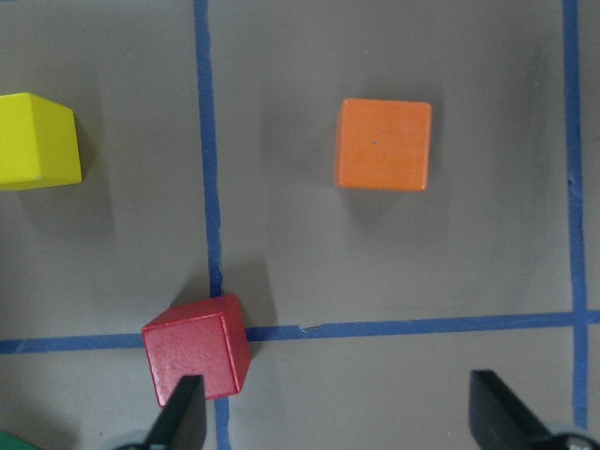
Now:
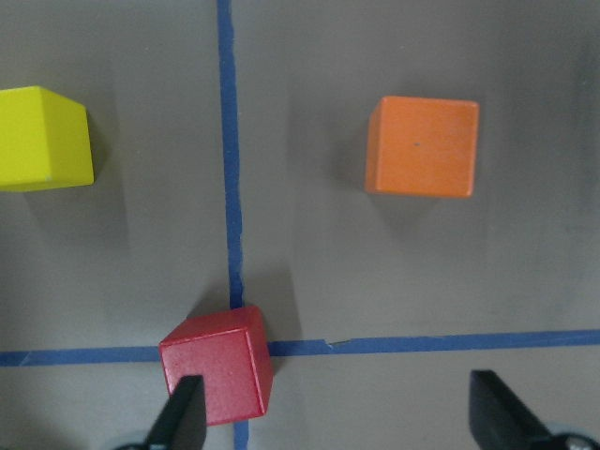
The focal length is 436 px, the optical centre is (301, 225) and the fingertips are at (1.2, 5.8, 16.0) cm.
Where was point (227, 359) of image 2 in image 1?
[204, 341]
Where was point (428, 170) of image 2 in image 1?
[386, 166]
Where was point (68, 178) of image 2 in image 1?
[57, 177]
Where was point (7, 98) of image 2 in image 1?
out of view
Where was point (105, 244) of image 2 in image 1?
[93, 238]
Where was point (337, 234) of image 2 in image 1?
[309, 227]
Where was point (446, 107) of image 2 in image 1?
[401, 108]
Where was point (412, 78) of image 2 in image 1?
[376, 80]
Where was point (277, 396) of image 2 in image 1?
[254, 377]
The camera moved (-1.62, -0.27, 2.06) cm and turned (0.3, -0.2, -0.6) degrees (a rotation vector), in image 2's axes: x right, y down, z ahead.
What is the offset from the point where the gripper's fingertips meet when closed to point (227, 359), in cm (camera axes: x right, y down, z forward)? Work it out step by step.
In image 1: (204, 341)
Lens distortion: small
With the camera's turn undone = (204, 341) rotated by (-0.3, 0.2, 0.6) degrees = (204, 342)
Parallax in x = 204 - 227 = -23 px
Pixels from centre = 204 - 301 = -97 px
Depth = (focal length * move right - pixels from centre * move ahead) / parallax = (436 * (-1.62) - (-97) * 2.06) / (-23) = (-706.32 - (-199.82)) / (-23) = -506.5 / (-23) = 22.0 cm
Right of the camera = (x - centre x) * depth / focal length = (227 - 301) * 22.0 / 436 = -3.7 cm
Down from the camera = (y - centre y) * depth / focal length = (359 - 225) * 22.0 / 436 = 6.8 cm
Offset = (right, down, depth) - fingertips = (-3.7, 6.8, 22.0) - (1.2, 5.8, 16.0) = (-4.9, 1.0, 6.0) cm
Between the fingers? no
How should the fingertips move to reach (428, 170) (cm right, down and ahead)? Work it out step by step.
In image 1: (386, 166)
Lens distortion: small
With the camera's turn undone = (386, 166) rotated by (-0.3, 0.2, 0.6) degrees = (388, 169)
Parallax in x = 388 - 428 = -40 px
Pixels from centre = 388 - 301 = 87 px
Depth = (focal length * move right - pixels from centre * move ahead) / parallax = (436 * (-1.62) - 87 * 2.06) / (-40) = (-706.32 - 179.22) / (-40) = -885.54 / (-40) = 22.1 cm
Right of the camera = (x - centre x) * depth / focal length = (428 - 301) * 22.1 / 436 = 6.4 cm
Down from the camera = (y - centre y) * depth / focal length = (170 - 225) * 22.1 / 436 = -2.8 cm
Offset = (right, down, depth) - fingertips = (6.4, -2.8, 22.1) - (1.2, 5.8, 16.0) = (5.2, -8.6, 6.1) cm
Between the fingers? no
